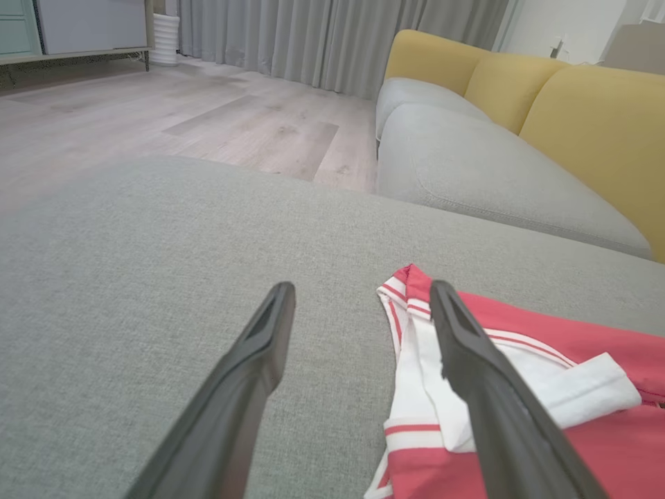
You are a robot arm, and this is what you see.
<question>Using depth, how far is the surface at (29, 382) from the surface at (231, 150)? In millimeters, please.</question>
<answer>Around 1518 mm.</answer>
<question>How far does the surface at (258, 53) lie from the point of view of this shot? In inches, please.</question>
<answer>Maybe 139.4 in.</answer>
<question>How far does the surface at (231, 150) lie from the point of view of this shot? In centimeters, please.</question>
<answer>Maybe 158.5 cm.</answer>
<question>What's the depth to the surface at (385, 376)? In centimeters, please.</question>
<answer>Its depth is about 21.6 cm.</answer>
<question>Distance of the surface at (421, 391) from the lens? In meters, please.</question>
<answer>The depth is 0.199 m.</answer>
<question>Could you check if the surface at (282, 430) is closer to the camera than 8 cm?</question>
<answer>No.</answer>
